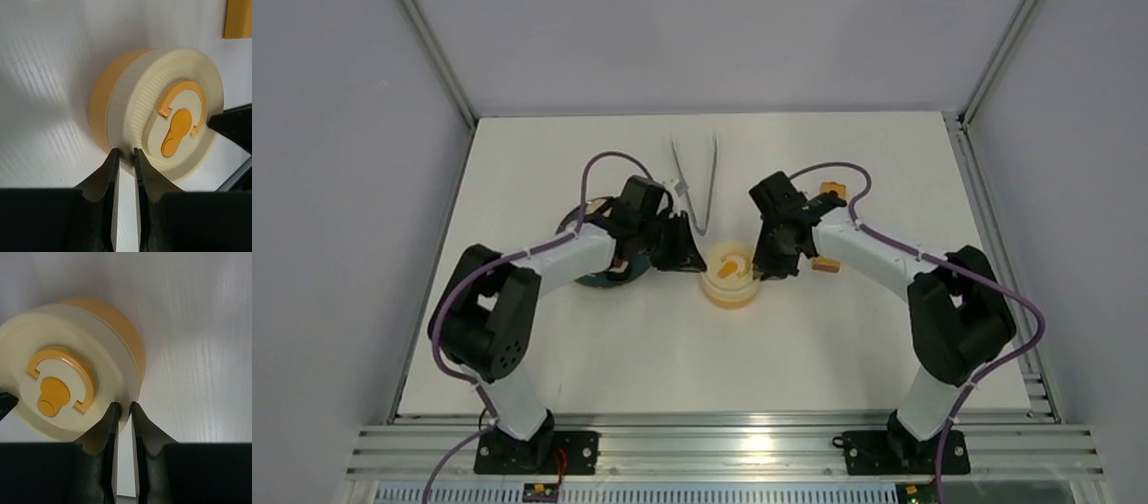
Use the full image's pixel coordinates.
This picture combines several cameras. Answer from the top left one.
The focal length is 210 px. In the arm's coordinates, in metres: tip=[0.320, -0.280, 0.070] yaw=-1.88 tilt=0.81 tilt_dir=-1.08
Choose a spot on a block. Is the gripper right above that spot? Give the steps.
Block: at (245, 18)
Going straight down, the gripper lands at: (107, 141)
Offset right in the image ≈ 0.195 m
Offset up in the image ≈ 0.117 m
Image right, in the arm's axes = (cos(yaw), sin(yaw)) = (cos(-1.88), sin(-1.88)) = (-0.304, -0.953)
Image up, in the arm's axes = (-sin(yaw), cos(yaw)) = (0.953, -0.304)
Move = offset right · image right + offset up · image up = 0.195 · (-0.304, -0.953) + 0.117 · (0.953, -0.304) = (0.052, -0.221) m
Goal = tip + move = (0.320, -0.280) + (0.052, -0.221) = (0.372, -0.501) m
Length of the move = √(0.052² + (-0.221)²) = 0.227 m
Lined up (within 0.02 m)? 0.227 ≥ 0.02, so no
